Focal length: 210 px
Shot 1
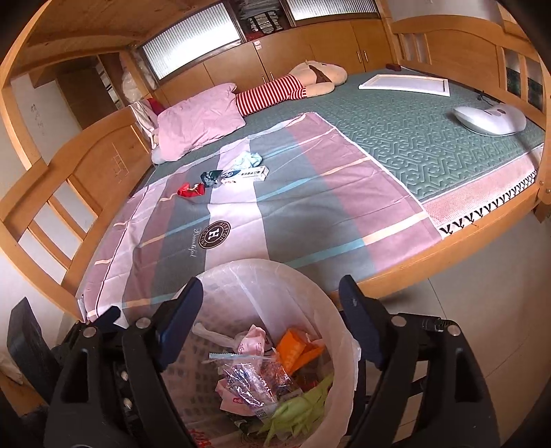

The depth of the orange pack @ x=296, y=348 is 244mm.
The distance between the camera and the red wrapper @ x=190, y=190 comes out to 597mm.
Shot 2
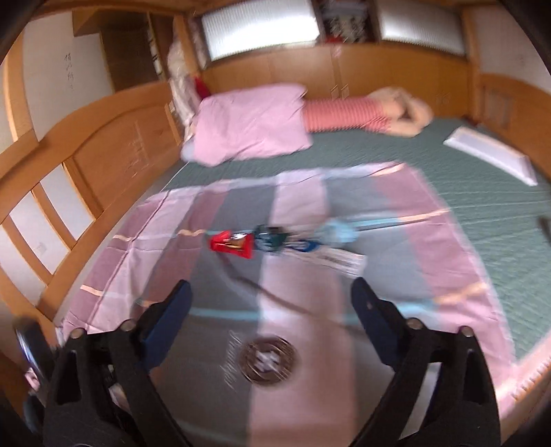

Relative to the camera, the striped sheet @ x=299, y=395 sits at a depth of 198mm.
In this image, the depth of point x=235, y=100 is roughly 874mm.
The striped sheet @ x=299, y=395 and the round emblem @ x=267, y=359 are 68mm apart.
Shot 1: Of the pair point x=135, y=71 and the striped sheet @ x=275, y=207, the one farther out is point x=135, y=71.
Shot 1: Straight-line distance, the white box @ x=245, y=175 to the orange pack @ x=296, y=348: 428mm.
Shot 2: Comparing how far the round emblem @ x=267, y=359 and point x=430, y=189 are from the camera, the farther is point x=430, y=189.
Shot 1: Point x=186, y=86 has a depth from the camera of 1229mm.
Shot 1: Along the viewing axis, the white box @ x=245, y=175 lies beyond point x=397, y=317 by 469mm.
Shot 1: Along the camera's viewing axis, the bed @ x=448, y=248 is 261mm out.
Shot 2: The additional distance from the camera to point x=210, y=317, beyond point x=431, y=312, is 84mm.
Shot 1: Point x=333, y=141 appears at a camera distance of 543mm.
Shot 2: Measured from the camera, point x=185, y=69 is 1022mm away.
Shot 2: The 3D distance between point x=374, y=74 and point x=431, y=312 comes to 1302mm.
